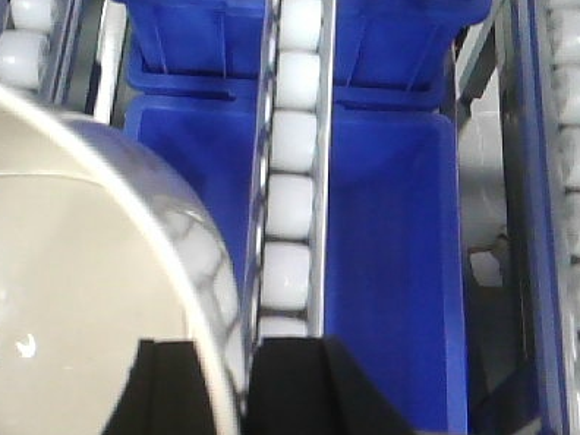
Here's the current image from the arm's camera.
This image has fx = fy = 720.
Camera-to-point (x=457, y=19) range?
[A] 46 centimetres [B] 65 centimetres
[B] 65 centimetres
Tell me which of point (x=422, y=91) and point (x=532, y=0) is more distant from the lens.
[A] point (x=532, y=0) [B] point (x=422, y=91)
[B] point (x=422, y=91)
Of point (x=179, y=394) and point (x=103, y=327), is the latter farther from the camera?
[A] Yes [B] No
[A] Yes
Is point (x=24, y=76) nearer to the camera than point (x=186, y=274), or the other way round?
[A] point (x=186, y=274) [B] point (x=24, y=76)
[A] point (x=186, y=274)
